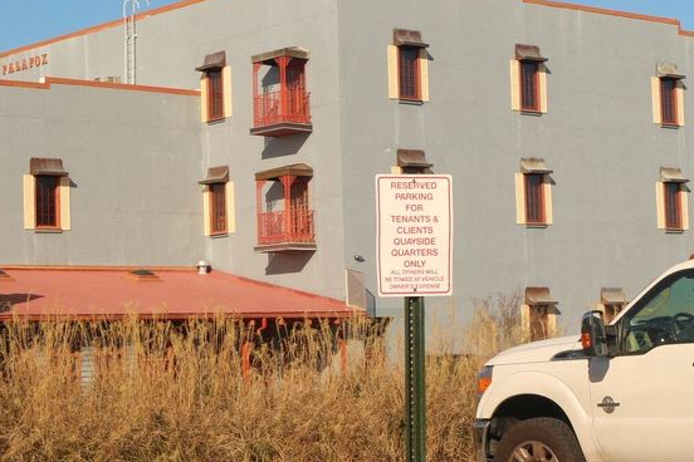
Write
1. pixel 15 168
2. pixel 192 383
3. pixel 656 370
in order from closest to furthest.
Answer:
pixel 656 370 < pixel 192 383 < pixel 15 168

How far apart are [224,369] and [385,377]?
1935 mm

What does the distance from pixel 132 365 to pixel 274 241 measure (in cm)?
2986

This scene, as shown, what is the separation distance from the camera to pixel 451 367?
18576mm

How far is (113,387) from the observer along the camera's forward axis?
1547 centimetres

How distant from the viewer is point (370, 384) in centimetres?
1736

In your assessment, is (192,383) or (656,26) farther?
(656,26)

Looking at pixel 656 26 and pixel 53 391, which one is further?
pixel 656 26

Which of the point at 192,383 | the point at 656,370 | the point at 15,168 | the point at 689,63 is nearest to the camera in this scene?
the point at 656,370

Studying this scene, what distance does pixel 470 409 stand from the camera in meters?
17.8

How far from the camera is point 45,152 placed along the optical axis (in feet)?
150

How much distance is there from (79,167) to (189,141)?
3.78 m

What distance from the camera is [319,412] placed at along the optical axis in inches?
645

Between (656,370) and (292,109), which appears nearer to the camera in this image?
(656,370)

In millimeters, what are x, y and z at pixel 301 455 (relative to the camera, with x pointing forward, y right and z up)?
(15897, -443, -2174)

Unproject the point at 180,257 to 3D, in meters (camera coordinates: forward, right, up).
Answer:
(48.17, -4.89, -0.79)

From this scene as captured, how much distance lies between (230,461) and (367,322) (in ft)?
11.6

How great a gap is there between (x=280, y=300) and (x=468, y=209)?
6481 millimetres

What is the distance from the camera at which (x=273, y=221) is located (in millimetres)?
46030

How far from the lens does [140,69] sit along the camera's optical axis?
51.2 meters

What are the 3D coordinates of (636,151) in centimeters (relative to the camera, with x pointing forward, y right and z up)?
(5176, 924, 254)

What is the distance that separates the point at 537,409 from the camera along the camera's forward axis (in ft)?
46.3

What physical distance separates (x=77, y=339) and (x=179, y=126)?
32271 mm
